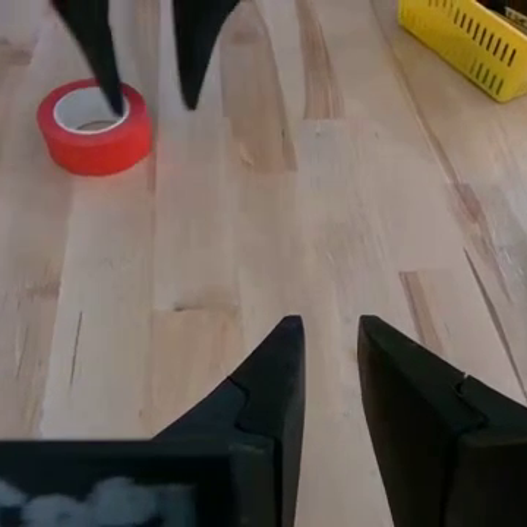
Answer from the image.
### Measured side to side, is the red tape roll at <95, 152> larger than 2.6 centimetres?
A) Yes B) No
A) Yes

